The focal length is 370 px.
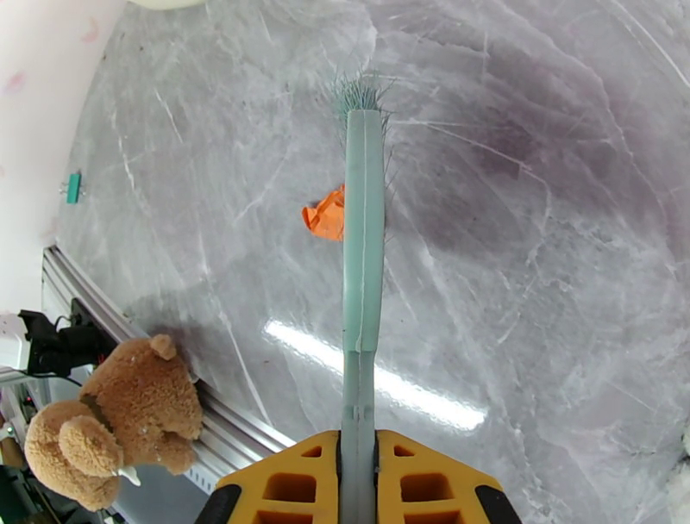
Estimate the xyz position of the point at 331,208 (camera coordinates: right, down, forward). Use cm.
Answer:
(-1.7, -4.0, 26.8)

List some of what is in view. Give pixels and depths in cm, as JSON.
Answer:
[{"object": "mint-green brush", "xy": [362, 233], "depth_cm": 8.5}]

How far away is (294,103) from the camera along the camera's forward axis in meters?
0.30

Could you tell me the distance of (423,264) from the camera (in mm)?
262

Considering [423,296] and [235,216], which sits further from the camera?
[235,216]

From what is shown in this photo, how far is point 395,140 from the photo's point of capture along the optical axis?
0.870ft

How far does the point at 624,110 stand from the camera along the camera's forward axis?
19.4cm

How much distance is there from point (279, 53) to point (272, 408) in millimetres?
338

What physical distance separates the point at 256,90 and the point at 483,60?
0.684 feet

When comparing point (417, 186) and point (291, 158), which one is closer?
point (417, 186)

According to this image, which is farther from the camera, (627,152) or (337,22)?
(337,22)

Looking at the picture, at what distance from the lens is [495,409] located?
0.798 ft

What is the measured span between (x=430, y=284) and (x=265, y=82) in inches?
9.41

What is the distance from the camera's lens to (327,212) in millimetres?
272

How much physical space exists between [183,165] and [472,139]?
292 mm

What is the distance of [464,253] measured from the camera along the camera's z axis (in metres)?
0.25

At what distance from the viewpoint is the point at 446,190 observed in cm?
25.3

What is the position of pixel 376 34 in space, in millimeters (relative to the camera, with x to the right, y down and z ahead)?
(19, -195, 265)
